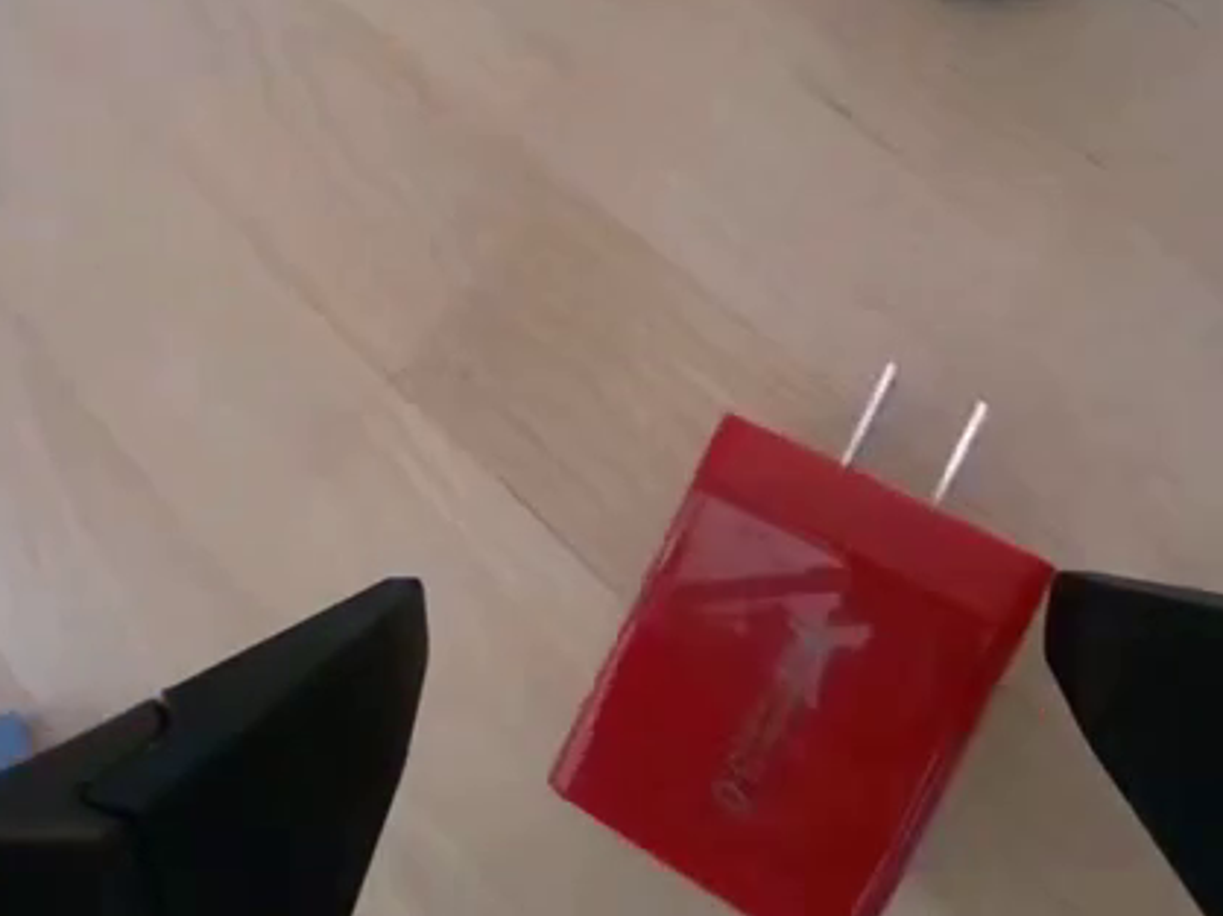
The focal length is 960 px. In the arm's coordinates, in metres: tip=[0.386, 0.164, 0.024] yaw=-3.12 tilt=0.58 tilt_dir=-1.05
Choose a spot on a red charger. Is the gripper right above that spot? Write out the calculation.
Red charger: pixel (829, 618)
Spot straight below the gripper: (770, 619)
Error right in the image ≈ 0.007 m
Error up in the image ≈ 0.000 m
Image right, in the arm's axes = (cos(yaw), sin(yaw)) = (cos(-3.12), sin(-3.12)) = (-1.000, -0.022)
Image up, in the arm's axes = (-sin(yaw), cos(yaw)) = (0.022, -1.000)
Move = error right · image right + error up · image up = 0.007 · (-1.000, -0.022) + 0.000 · (0.022, -1.000) = (-0.007, 0.000) m
New position = tip + move = (0.386, 0.164) + (-0.007, 0.000) = (0.379, 0.164) m
Distance to move = √((-0.007)² + 0.000²) = 0.007 m
Lined up (within 0.02 m)? 0.007 < 0.02, so yes
